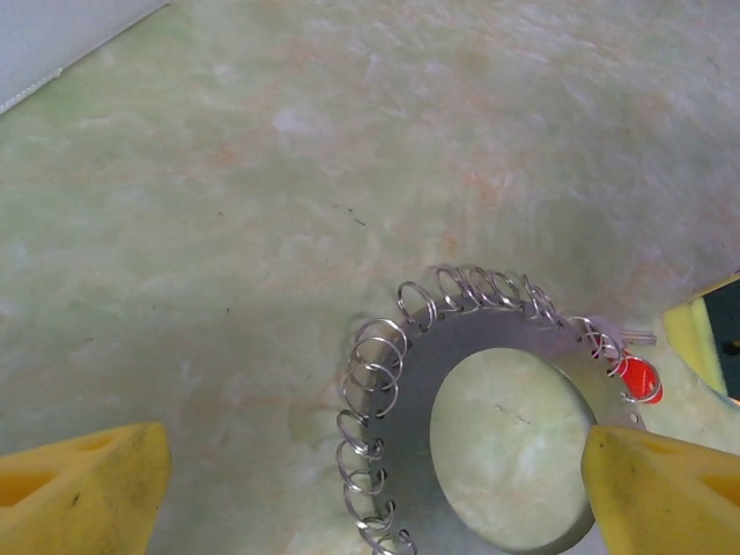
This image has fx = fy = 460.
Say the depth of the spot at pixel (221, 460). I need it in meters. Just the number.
0.164
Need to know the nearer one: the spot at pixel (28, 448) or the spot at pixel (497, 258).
spot at pixel (28, 448)
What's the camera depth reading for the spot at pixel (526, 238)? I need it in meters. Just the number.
0.260
